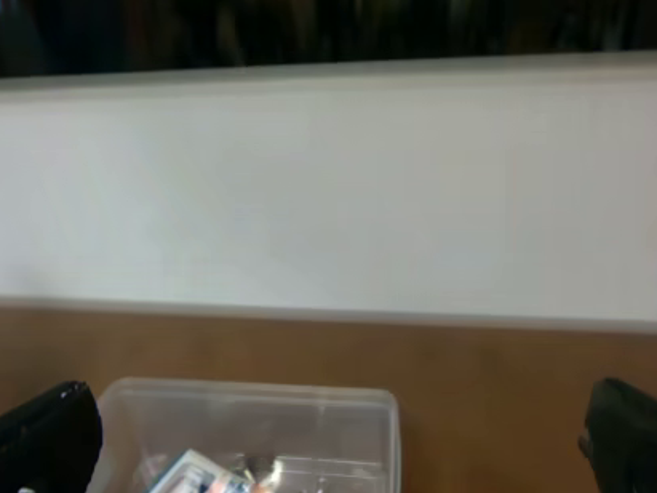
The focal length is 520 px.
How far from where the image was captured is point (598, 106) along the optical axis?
641mm

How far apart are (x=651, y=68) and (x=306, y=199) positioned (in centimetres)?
47.6

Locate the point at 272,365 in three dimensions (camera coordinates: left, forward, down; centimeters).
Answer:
(7.9, 74.6, 16.9)

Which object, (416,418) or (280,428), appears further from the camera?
(416,418)

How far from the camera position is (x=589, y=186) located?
69.1 centimetres

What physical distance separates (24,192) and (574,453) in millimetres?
888

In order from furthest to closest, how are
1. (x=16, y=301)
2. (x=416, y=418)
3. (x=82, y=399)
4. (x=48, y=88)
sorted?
(x=16, y=301) > (x=48, y=88) > (x=416, y=418) > (x=82, y=399)

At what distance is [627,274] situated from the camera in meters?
0.74

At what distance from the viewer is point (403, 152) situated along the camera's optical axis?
0.71 m

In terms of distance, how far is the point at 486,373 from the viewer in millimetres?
699

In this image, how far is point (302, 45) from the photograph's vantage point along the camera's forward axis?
0.70m

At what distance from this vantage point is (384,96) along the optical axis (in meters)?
0.68

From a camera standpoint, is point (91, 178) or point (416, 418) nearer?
point (416, 418)

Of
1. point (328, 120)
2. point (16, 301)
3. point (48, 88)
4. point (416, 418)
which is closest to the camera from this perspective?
point (416, 418)

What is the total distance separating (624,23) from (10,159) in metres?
0.91

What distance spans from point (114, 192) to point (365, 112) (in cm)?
42.4

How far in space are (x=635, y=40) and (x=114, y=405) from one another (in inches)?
29.55

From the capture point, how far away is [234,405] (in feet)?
1.87

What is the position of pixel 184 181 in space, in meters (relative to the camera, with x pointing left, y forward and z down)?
(0.220, 0.794, -0.099)

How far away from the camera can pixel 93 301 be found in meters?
0.94

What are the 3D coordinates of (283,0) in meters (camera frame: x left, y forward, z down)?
(0.060, 0.682, -0.328)

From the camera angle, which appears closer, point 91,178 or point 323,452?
point 323,452

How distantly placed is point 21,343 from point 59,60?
0.45m
